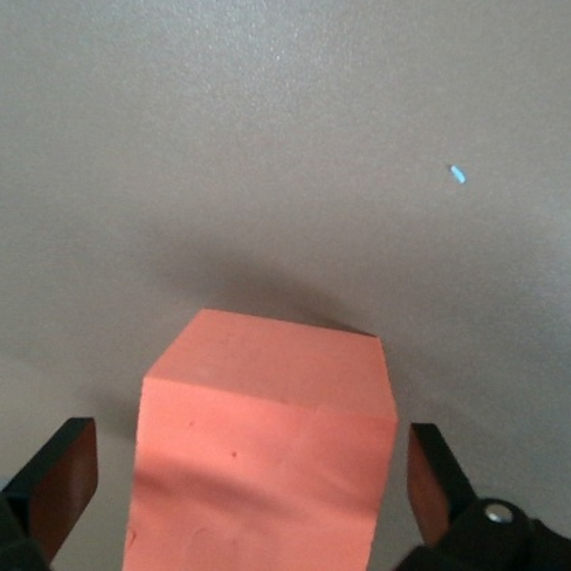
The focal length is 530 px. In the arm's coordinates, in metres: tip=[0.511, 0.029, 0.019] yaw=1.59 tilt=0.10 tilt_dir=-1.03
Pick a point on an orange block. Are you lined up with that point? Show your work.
Orange block: at (269, 419)
Going straight down, the gripper lands at: (253, 448)
Gap right in the image ≈ 0.009 m
Gap up in the image ≈ 0.026 m
Image right, in the arm's axes = (cos(yaw), sin(yaw)) = (cos(1.59), sin(1.59)) = (-0.019, 1.000)
Image up, in the arm's axes = (-sin(yaw), cos(yaw)) = (-1.000, -0.019)
Move = gap right × image right + gap up × image up = 0.009 × (-0.019, 1.000) + 0.026 × (-1.000, -0.019) = (-0.026, 0.009) m
New position = tip + move = (0.511, 0.029) + (-0.026, 0.009) = (0.485, 0.038) m
Distance to move = √((-0.026)² + 0.009²) = 0.028 m
Lined up (within 0.02 m)? 0.028 ≥ 0.02, so no
